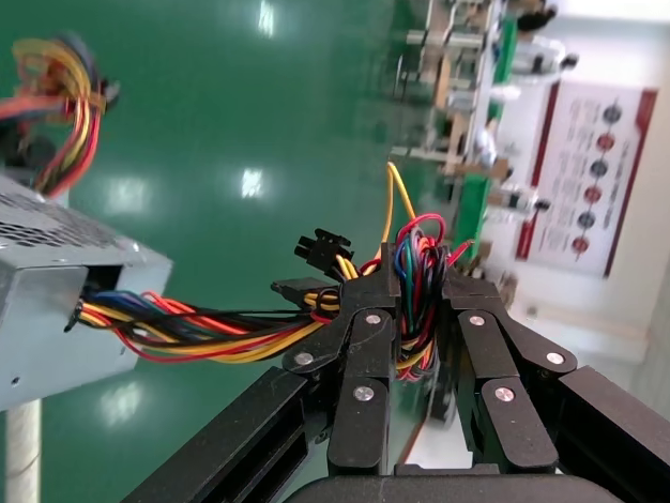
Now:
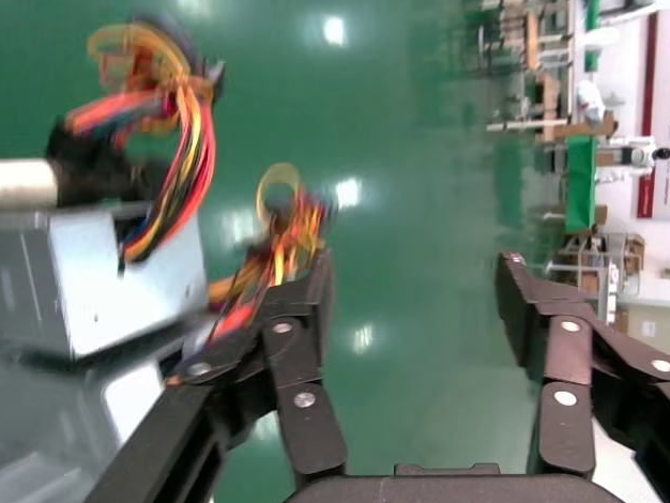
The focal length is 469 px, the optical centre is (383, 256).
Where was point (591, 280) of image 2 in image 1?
hidden
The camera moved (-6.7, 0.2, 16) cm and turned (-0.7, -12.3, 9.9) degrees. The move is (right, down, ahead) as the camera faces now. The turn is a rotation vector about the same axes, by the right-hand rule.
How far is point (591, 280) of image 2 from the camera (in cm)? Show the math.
Same point in image 1: hidden, so can't triangulate
Estimated depth ≈ 760.6 cm
